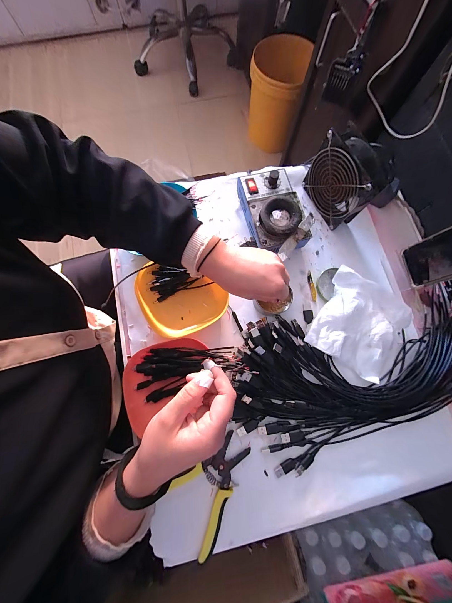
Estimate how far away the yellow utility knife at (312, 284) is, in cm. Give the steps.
Edge pixels: (308, 270), (315, 302)
Real size across the view ≈ 5.9 cm
Apparent size = sqrt((315 - 308)^2 + (302 - 270)^2) = 33 px
Focal length ≈ 220 px
Depth = focal length * real size / apparent size = 220 * 5.9 / 33 = 39.3 cm
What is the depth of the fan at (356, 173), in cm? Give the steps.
Edge pixels: (332, 129), (332, 230)
Real size across the view ≈ 17.7 cm
Apparent size = 230 - 129 = 101 px
Depth = focal length * real size / apparent size = 220 * 17.7 / 101 = 38.6 cm
